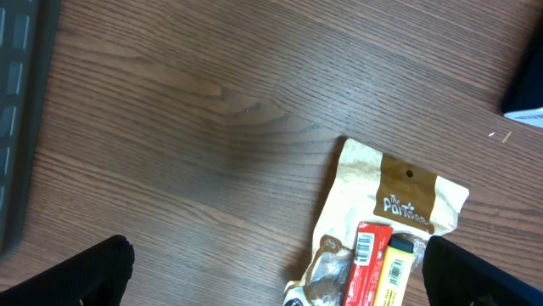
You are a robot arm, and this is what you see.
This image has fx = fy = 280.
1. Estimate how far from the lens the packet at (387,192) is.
Roughly 0.263 meters.
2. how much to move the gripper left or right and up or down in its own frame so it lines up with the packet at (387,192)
Right by 0.110 meters, down by 0.077 meters.
